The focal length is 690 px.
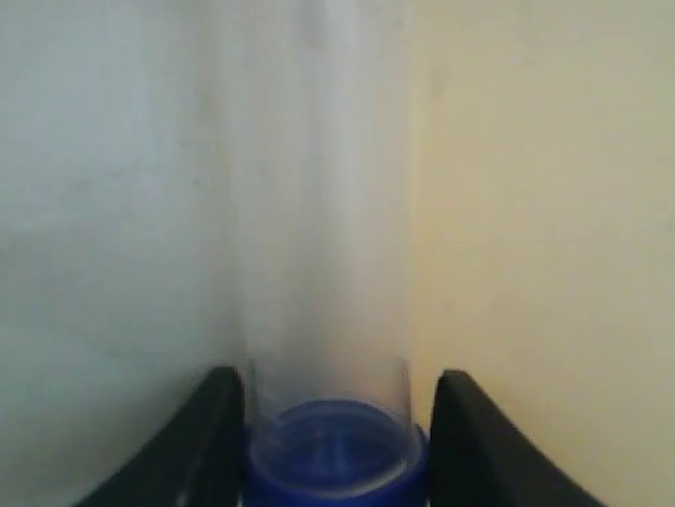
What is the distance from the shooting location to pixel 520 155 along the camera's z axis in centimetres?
11.5

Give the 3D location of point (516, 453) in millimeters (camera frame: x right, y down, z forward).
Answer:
(23, 26, 91)

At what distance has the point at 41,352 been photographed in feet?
0.332

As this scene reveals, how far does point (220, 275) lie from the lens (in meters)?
0.112

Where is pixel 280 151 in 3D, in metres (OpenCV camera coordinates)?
(-0.009, -0.017, 0.112)

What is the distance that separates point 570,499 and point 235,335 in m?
0.058

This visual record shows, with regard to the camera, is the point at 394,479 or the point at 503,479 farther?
the point at 394,479

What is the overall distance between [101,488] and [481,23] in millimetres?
85

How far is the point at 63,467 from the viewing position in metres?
0.107

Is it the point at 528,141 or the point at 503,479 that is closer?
the point at 503,479

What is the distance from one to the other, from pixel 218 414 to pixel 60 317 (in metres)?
0.027

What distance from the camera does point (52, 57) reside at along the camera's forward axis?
92 millimetres

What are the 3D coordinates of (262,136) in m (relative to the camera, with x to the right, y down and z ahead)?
(-0.012, -0.019, 0.109)

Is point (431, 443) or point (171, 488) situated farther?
point (431, 443)

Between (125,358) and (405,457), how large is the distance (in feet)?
0.155

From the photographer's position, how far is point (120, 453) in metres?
0.111

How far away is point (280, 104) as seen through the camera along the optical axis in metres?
0.109

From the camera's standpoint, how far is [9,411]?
0.331 feet

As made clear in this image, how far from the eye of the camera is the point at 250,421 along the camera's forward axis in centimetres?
11.7

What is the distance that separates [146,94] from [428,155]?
0.149ft
